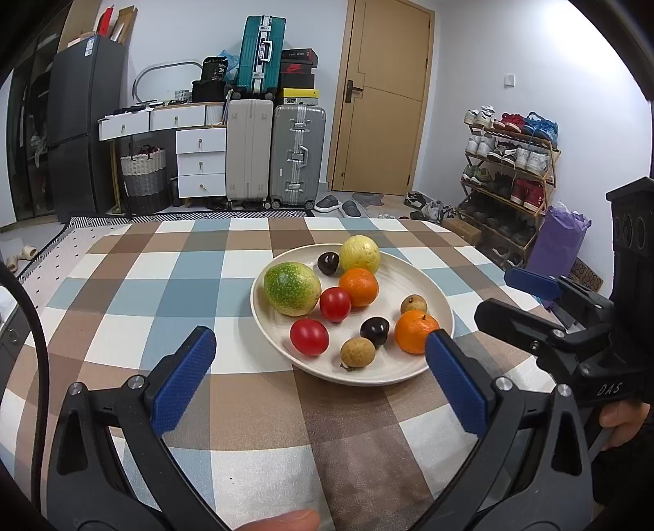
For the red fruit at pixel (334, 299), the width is 33 mm.
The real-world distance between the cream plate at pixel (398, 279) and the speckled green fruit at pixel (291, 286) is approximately 169 mm.
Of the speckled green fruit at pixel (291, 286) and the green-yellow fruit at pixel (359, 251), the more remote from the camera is the green-yellow fruit.
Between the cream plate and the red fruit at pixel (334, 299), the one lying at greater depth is the cream plate.
